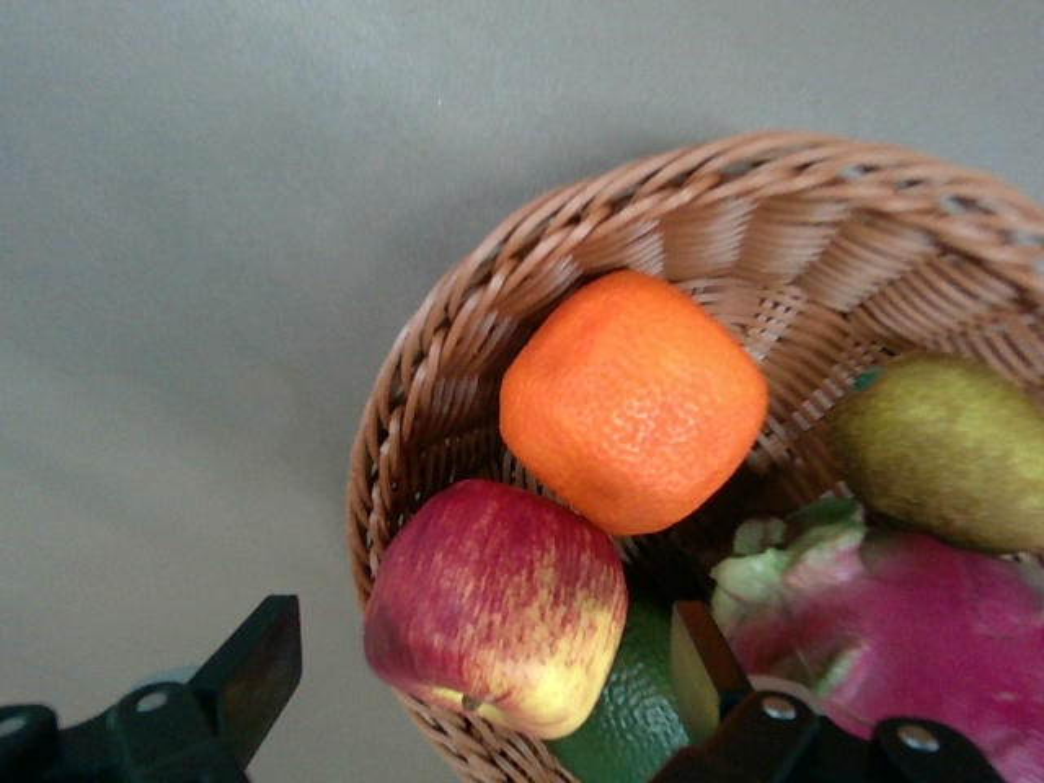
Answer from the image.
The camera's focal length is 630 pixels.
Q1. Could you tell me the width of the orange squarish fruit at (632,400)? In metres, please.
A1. 0.067 metres

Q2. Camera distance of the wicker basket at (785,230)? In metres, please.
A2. 0.180 metres

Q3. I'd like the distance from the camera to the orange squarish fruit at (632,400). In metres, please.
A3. 0.161 metres

